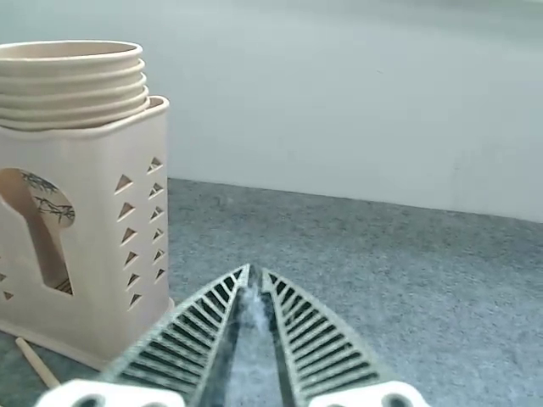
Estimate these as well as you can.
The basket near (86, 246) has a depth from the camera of 20 centimetres.
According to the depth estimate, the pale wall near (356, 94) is 43 centimetres from the camera.
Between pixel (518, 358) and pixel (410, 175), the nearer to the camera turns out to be pixel (518, 358).
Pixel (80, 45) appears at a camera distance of 21 centimetres.
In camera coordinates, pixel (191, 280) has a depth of 32 centimetres.
